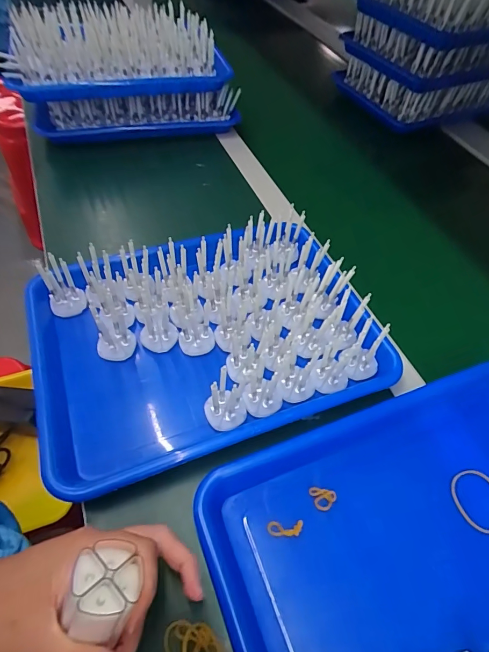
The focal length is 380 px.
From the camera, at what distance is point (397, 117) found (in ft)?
2.369

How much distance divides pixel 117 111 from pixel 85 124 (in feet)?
0.194

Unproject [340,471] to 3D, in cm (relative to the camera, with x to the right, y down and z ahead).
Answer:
(8.3, 12.5, 32.4)

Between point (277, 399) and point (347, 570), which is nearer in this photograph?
point (347, 570)

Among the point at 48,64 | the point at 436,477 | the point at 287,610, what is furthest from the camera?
the point at 48,64

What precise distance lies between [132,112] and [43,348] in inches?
17.29

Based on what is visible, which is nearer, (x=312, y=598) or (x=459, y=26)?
(x=312, y=598)

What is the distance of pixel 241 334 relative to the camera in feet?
1.286

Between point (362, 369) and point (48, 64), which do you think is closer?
point (362, 369)

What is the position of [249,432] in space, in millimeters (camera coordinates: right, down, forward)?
(4, 89, 318)

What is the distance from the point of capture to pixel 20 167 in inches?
45.47

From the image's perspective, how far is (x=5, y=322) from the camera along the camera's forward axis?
1615mm

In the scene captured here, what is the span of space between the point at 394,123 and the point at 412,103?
42 millimetres

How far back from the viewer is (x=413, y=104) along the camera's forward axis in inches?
27.25

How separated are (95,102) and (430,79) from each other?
571 millimetres

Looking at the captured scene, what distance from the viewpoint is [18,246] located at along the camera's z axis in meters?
1.410

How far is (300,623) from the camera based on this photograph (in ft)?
0.859

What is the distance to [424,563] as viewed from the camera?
11.49 inches

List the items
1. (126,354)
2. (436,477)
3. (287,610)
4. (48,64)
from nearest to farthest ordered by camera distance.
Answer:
(287,610) → (436,477) → (126,354) → (48,64)

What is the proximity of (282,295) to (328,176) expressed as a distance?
19.13 inches

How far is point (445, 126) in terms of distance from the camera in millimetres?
726

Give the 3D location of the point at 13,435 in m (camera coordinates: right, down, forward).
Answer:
(-0.354, 0.167, 0.580)

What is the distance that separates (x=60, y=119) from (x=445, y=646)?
2.506 ft
